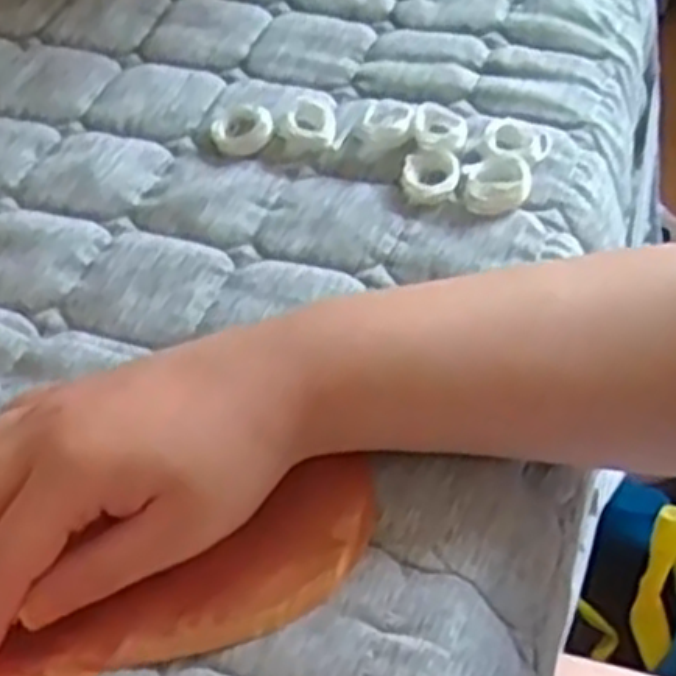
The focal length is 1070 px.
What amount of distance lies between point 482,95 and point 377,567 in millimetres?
281

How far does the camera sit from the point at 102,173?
53.4cm

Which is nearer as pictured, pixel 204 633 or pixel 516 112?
pixel 204 633

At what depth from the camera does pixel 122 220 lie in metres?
0.519

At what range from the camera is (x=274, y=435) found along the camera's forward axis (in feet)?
1.243

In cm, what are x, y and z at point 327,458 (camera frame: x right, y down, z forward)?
(-0.4, 4.5, 39.8)

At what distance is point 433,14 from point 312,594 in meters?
0.360

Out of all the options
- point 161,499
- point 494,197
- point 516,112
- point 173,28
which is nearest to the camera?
point 161,499

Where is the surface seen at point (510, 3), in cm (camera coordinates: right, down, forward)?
(9.6, -18.4, 61.6)

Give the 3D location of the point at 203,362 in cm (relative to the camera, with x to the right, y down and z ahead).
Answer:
(-4.9, 0.9, 39.0)

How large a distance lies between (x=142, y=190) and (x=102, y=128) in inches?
2.30

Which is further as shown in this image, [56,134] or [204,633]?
[56,134]

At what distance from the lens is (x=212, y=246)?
504 mm

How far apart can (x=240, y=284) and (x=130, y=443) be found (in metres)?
0.141

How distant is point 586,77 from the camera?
574 mm

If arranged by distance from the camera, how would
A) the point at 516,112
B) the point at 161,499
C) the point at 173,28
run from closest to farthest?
the point at 161,499 < the point at 516,112 < the point at 173,28

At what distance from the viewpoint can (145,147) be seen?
1.822 ft

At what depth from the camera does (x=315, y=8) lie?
2.043 ft

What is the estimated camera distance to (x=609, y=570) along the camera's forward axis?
101.4 cm

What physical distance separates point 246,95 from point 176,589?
0.293 metres

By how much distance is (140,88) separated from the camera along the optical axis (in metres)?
0.589

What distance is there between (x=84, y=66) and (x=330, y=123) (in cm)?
15.0

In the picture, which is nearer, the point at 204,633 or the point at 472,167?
the point at 204,633
